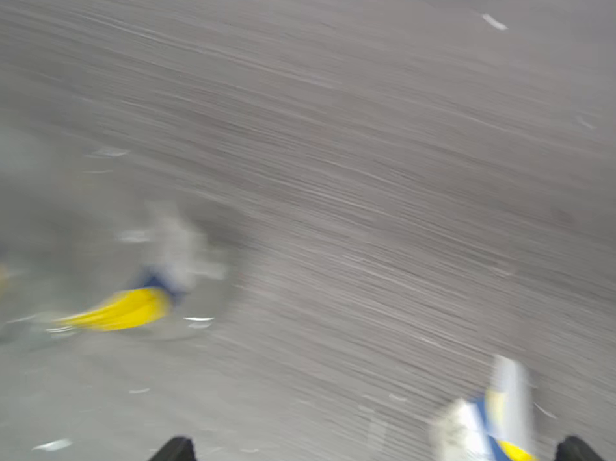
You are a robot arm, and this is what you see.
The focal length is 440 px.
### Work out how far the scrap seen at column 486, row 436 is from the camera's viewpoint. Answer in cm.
26.7 cm

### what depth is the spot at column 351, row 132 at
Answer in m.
0.368 m

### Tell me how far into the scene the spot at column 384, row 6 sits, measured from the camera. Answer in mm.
405 mm

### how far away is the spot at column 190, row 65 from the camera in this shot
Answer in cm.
44.1 cm

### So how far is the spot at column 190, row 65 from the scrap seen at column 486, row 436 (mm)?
392 mm

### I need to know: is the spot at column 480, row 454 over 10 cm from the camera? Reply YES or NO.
YES

